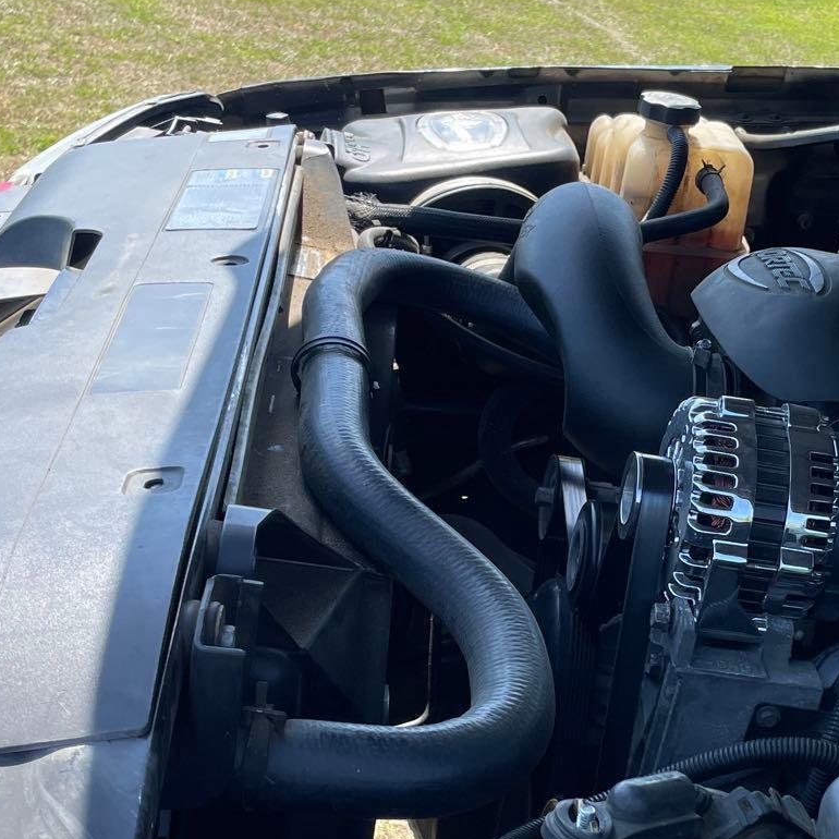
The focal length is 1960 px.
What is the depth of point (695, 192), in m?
1.824
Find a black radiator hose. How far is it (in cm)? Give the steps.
Location: (413, 564)
Edges: (378, 251), (426, 813)
Apparent span = √((426 − 378)² + (813 − 251)²) = 564 px
True span ≈ 33.4 cm
Depth = focal length × true span / apparent span = 1960 × 33.4 / 564 = 116.1 cm
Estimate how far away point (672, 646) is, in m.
1.225
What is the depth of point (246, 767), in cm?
100.5
